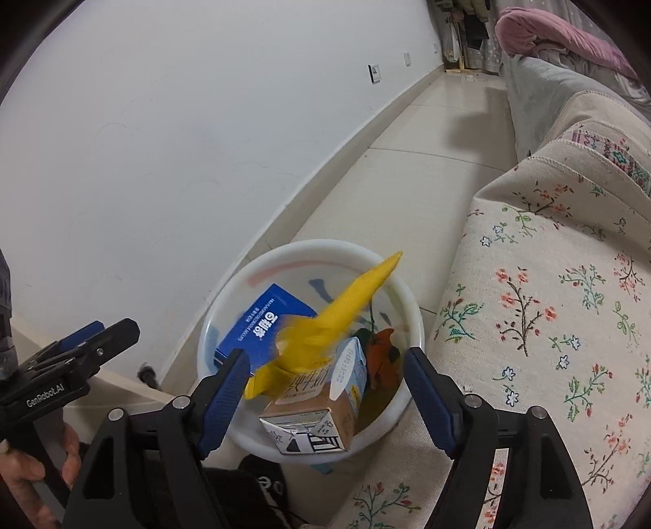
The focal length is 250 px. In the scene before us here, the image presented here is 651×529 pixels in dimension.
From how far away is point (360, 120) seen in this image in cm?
78.9

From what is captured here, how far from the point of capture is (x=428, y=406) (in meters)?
0.08

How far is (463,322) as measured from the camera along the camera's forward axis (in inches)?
5.45

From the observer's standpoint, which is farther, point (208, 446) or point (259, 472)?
point (259, 472)

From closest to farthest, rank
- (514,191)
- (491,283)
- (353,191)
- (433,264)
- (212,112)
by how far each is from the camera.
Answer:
1. (491,283)
2. (514,191)
3. (212,112)
4. (433,264)
5. (353,191)

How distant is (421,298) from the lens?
19.57 inches

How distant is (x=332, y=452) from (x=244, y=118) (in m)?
0.61

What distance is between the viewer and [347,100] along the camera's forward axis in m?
0.69

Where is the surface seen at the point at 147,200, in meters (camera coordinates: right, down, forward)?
(-0.329, -0.158, 0.355)

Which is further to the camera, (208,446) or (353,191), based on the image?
(353,191)

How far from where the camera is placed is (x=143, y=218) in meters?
0.36

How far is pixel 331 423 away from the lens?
121mm

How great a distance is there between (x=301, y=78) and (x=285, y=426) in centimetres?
76.1

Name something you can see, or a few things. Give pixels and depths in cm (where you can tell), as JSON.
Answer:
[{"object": "white plastic bin", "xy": [228, 293], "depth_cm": 22.5}, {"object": "floral couch cover", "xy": [549, 285]}, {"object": "milk carton", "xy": [317, 419], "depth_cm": 12.4}, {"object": "blurred yellow wrapper", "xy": [350, 309], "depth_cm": 16.5}, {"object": "blue box", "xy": [265, 322], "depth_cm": 21.7}]

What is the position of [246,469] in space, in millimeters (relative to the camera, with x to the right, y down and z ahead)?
(-152, 346, 366)

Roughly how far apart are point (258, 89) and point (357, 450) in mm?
665

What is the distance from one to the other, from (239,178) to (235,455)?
60.9 centimetres

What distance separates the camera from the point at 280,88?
48.5cm
